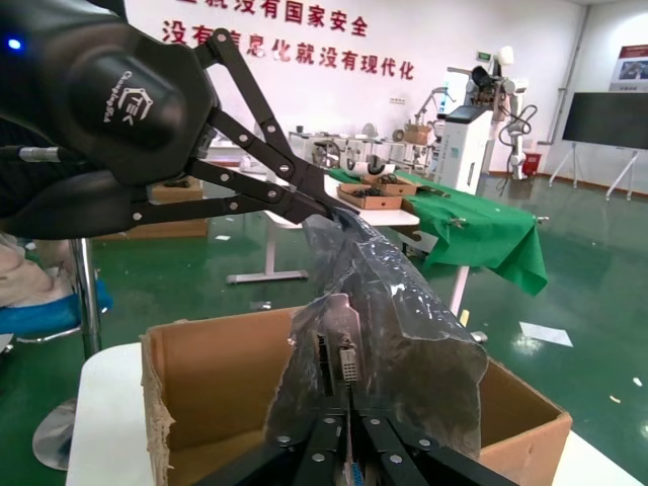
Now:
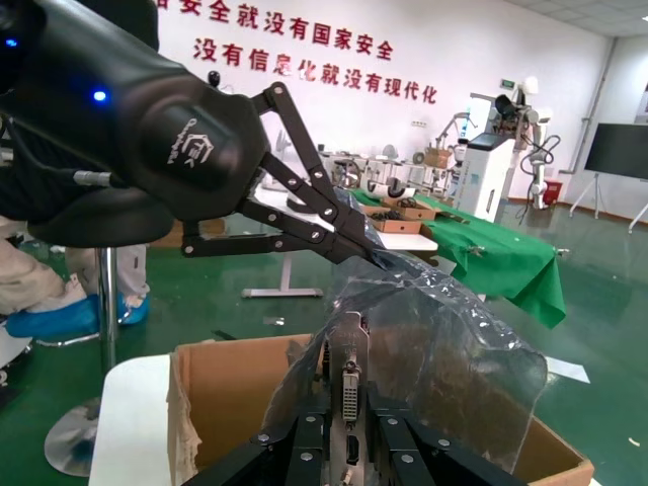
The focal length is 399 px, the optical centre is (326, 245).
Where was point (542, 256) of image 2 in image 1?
[522, 225]
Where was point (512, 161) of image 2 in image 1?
[491, 133]
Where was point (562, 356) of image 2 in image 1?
[545, 323]
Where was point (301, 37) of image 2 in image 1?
[273, 16]
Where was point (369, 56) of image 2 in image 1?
[343, 33]
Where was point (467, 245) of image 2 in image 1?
[448, 218]
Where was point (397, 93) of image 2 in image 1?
[374, 70]
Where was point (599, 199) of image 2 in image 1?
[577, 169]
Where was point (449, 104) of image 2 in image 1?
[426, 80]
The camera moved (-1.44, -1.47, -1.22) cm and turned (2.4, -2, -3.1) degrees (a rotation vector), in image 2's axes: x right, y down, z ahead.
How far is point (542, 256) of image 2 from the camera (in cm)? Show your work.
Same point in image 1: (522, 225)
Lens distortion: small
Corrected for the turn = (522, 225) rotated by (-2.4, 2, 3.1) degrees = (540, 253)
Disparity in y = 253 - 256 = -3 px, too small to triangulate
Depth by eye ~ 174.9 cm
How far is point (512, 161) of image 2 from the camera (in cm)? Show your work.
Same point in image 1: (491, 133)
Lens distortion: small
Corrected for the turn = (491, 133) rotated by (-2.4, 2, 3.1) degrees = (511, 159)
Disparity in y = 159 - 161 = -2 px, too small to triangulate
Depth by eye ~ 311.7 cm
